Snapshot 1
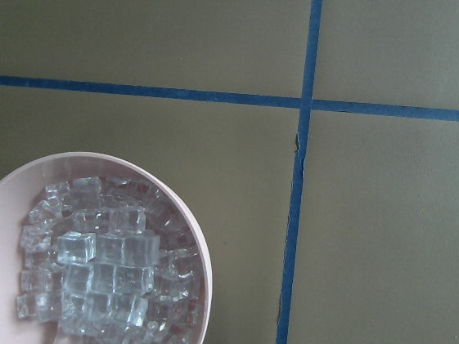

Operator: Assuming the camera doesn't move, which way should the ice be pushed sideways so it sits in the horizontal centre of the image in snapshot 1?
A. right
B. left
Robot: A
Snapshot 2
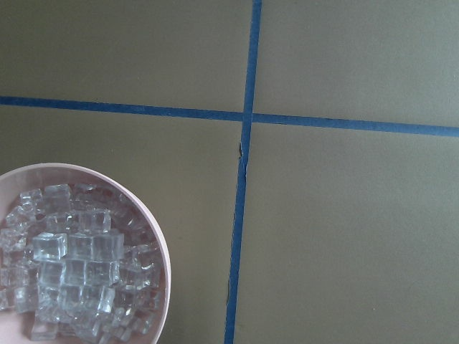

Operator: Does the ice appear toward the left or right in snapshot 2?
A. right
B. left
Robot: B
